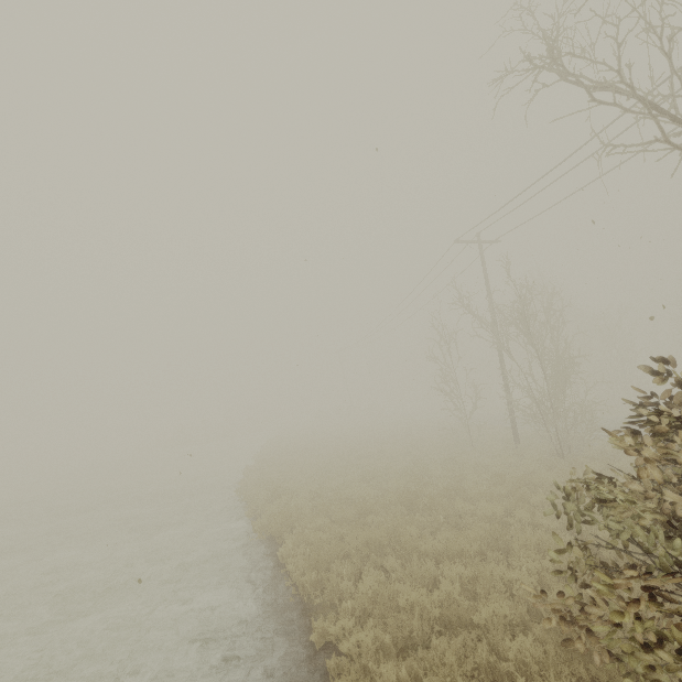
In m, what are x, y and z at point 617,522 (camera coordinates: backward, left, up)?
(-4.27, -3.34, -2.23)

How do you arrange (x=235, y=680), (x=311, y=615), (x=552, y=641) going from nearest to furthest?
(x=552, y=641), (x=235, y=680), (x=311, y=615)

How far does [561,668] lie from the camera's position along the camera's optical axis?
4.32 meters

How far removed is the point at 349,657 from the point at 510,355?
1532 cm

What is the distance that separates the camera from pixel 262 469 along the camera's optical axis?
18795mm

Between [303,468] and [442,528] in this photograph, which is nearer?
[442,528]

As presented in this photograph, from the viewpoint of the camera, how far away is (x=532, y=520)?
890 centimetres

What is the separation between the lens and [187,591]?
27.8ft

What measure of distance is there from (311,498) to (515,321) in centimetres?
1220

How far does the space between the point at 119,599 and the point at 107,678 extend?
301 centimetres

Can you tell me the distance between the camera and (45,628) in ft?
25.2

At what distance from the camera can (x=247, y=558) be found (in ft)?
31.6

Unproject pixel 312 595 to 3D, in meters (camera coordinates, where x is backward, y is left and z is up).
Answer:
(-7.10, 0.58, -5.22)

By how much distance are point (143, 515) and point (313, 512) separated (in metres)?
9.23

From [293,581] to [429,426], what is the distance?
27865 mm

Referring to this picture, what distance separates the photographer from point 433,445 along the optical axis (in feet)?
69.6

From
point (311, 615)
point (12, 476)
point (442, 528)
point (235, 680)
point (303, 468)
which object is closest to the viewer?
point (235, 680)

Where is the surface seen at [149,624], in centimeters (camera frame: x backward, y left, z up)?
(-737, 405, -604)

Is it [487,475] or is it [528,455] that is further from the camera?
[528,455]

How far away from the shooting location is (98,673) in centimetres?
612

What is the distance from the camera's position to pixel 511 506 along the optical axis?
10005 mm

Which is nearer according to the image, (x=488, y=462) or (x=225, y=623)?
(x=225, y=623)
